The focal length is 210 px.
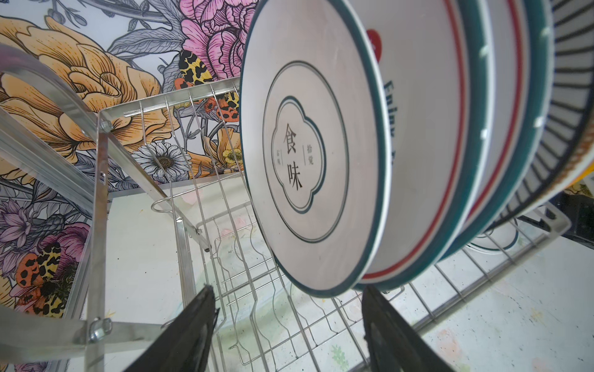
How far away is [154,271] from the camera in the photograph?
430mm

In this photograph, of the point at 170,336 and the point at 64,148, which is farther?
the point at 64,148

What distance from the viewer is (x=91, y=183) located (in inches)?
19.88

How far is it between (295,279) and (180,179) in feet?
1.687

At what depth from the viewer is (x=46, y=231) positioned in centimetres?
41.8

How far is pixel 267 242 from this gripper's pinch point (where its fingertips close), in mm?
106

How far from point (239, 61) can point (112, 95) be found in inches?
9.03

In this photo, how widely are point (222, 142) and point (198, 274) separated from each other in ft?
0.900

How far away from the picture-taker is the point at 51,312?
1.322ft

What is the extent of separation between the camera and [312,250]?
14.2 centimetres

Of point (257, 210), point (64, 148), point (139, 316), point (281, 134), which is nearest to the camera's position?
point (281, 134)

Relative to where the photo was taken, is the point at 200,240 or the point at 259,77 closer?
the point at 259,77

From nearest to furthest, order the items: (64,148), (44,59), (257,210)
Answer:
(257,210)
(44,59)
(64,148)

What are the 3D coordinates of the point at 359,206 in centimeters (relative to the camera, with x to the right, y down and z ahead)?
(3.1, 1.1, 9.3)

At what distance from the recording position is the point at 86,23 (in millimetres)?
287

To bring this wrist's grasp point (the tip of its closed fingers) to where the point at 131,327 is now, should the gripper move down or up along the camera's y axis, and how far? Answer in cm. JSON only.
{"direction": "down", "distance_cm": 4.2}

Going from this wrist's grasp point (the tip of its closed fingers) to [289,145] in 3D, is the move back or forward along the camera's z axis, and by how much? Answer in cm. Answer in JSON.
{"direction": "forward", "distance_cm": 6.4}

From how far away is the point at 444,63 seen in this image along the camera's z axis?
0.066 m

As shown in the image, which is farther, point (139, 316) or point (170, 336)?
point (139, 316)

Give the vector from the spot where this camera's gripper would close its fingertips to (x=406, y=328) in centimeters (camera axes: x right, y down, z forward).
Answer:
(4.0, -0.5, -2.4)

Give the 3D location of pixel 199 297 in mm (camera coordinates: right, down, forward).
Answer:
(-35, 43, 82)

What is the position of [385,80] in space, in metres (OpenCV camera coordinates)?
(0.044, -0.042, 0.095)

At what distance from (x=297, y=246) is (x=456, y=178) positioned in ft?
0.386

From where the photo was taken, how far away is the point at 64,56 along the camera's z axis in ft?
1.018

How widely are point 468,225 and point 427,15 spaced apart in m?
0.077

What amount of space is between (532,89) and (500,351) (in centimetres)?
53.4

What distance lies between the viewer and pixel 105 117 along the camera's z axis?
0.643 feet
